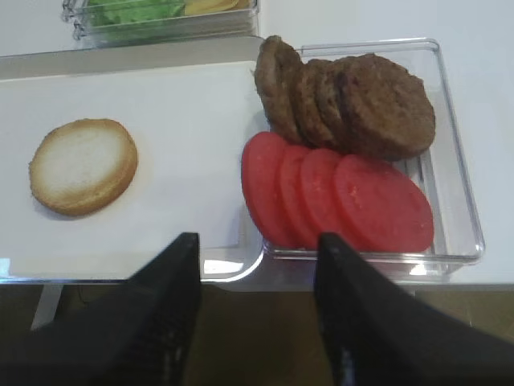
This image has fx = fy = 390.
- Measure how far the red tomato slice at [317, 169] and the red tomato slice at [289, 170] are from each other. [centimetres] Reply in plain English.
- The estimated distance from the red tomato slice at [289, 170] to the red tomato slice at [317, 169] is 2.2 centimetres.
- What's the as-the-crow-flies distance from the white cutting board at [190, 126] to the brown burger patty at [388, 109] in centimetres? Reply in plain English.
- distance from the white cutting board at [190, 126] to the brown burger patty at [388, 109] is roughly 18.2 centimetres
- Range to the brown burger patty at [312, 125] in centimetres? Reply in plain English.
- The brown burger patty at [312, 125] is at a depth of 29.4 centimetres.
